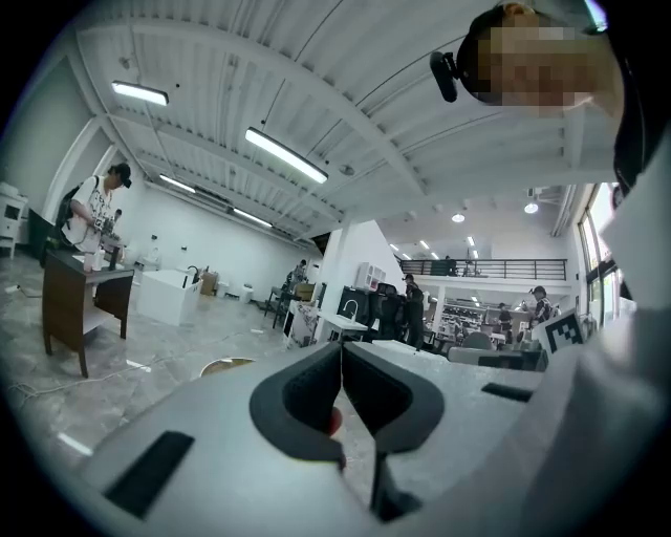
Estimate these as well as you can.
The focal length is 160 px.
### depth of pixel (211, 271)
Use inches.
Around 166.8 in.

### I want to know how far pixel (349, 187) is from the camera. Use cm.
Roughly 249.5 cm.

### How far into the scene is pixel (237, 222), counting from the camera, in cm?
Its depth is about 469.0 cm.

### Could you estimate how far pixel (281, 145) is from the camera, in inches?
59.5 in, roughly.

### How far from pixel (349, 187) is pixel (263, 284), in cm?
I get 434.6 cm.

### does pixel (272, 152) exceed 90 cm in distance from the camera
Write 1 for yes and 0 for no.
1

